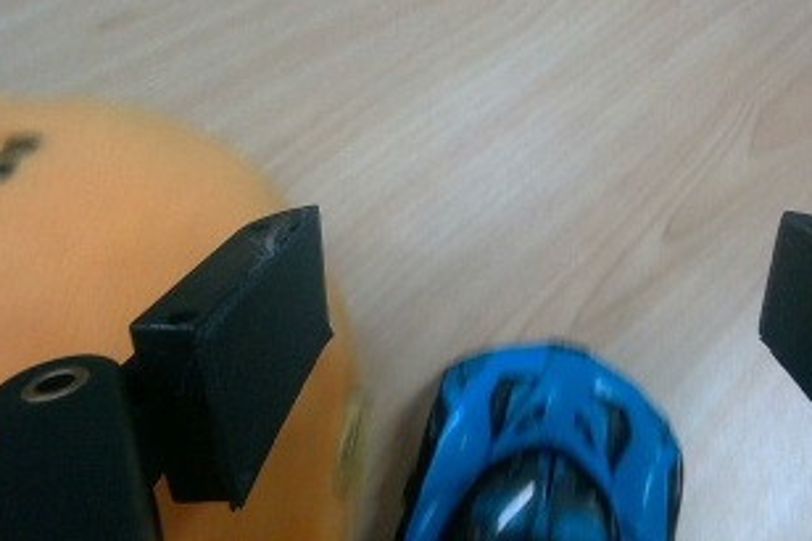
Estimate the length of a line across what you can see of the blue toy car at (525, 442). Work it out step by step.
True size ≈ 6.6 cm
Edge pixels: (423, 442), (676, 442)
Size in pixels = 676 - 423 = 253 px
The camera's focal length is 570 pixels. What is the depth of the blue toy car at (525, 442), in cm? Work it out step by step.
Depth = focal length · true size / size in pixels = 570 · 6.6 / 253 = 14.9 cm
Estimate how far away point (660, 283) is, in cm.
19.6
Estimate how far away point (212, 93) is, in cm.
22.6
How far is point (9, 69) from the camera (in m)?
0.225
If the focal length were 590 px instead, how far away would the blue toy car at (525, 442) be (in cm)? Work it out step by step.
Depth = focal length · true size / size in pixels = 590 · 6.6 / 253 = 15.4 cm
